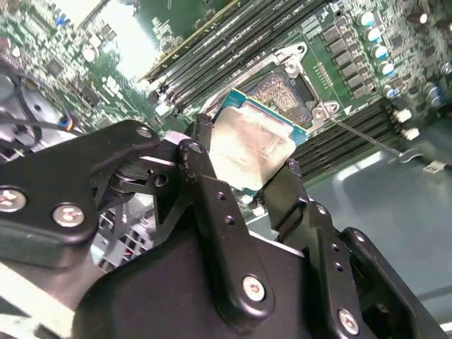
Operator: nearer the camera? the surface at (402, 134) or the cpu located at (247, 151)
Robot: cpu located at (247, 151)
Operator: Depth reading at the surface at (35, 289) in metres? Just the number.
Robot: 0.054
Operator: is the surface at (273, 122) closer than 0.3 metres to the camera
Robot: Yes
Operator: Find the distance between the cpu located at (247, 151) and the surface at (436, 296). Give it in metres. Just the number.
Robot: 0.134
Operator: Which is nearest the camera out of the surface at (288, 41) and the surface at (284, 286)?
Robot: surface at (284, 286)
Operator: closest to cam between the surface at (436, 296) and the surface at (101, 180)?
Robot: surface at (101, 180)
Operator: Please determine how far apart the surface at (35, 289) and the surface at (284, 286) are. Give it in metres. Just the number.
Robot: 0.058
